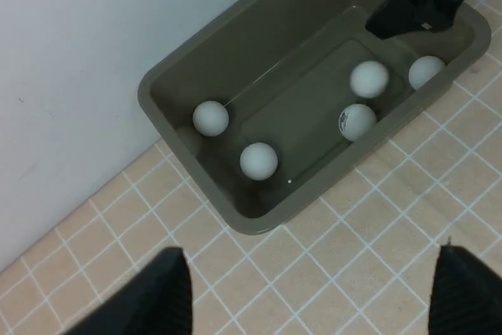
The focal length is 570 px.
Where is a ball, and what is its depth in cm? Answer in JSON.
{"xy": [369, 73], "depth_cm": 60.6}
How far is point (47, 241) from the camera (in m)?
0.649
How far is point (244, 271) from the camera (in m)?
0.579
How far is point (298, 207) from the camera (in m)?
0.499
